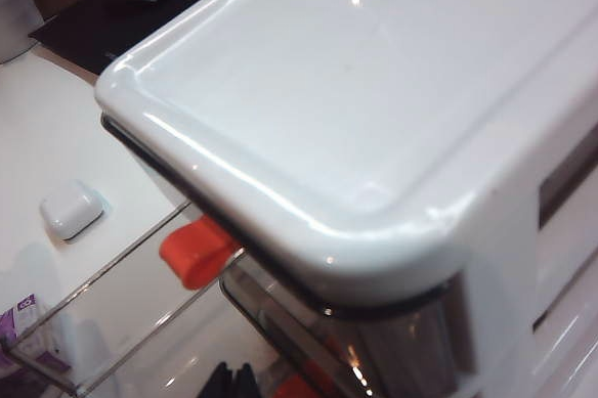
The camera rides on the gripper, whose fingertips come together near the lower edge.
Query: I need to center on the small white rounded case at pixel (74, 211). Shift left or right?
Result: left
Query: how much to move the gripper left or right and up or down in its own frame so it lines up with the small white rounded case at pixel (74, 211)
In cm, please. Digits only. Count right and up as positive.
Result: (-15.8, -11.7)
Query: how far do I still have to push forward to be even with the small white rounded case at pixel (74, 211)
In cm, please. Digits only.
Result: 24.5
